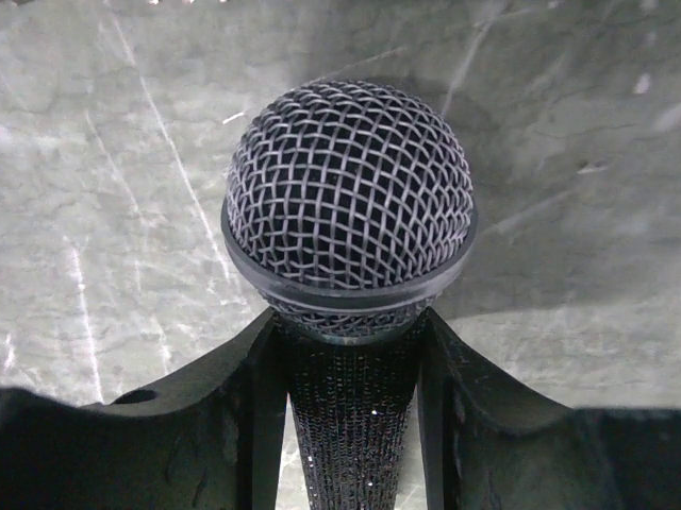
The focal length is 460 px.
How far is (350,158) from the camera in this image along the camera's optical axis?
0.079m

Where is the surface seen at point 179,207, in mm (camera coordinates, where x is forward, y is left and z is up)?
(146, 50, 15)

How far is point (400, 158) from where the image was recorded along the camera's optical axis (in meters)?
0.080

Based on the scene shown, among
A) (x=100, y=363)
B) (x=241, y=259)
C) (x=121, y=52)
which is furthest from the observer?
(x=100, y=363)

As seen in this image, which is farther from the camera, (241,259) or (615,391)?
(615,391)

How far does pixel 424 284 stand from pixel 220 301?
0.346ft

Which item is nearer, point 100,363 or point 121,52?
point 121,52

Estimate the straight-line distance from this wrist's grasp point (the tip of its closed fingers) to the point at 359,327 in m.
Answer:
0.056

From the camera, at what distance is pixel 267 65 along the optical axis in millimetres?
109

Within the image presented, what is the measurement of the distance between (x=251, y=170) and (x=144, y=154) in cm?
6.6

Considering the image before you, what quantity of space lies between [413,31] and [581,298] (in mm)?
87

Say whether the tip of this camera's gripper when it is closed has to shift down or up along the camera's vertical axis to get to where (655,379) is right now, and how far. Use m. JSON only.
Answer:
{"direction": "down", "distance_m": 0.023}

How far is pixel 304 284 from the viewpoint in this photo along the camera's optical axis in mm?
84

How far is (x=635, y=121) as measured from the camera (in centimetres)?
9.4

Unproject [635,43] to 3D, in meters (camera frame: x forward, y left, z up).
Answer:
(0.085, -0.058, 0.042)

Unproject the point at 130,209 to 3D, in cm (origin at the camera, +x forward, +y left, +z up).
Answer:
(15.3, 6.7, 1.4)

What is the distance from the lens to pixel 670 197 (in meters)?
0.102

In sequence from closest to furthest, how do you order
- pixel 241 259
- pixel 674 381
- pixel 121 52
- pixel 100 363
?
pixel 241 259
pixel 121 52
pixel 674 381
pixel 100 363

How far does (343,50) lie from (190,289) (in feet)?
0.347

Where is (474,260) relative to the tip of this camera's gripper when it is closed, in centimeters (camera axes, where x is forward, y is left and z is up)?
(-2.0, -3.3, 1.7)

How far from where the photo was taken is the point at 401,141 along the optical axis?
0.081 meters

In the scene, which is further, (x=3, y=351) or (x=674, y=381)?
(x=3, y=351)

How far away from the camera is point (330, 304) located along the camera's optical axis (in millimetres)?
85

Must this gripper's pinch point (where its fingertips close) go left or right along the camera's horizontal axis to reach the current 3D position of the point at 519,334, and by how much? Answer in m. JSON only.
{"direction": "right", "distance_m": 0.052}

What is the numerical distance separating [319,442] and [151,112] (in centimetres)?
10.3

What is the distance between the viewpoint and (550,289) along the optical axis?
129mm

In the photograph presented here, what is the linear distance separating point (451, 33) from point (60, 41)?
96 mm
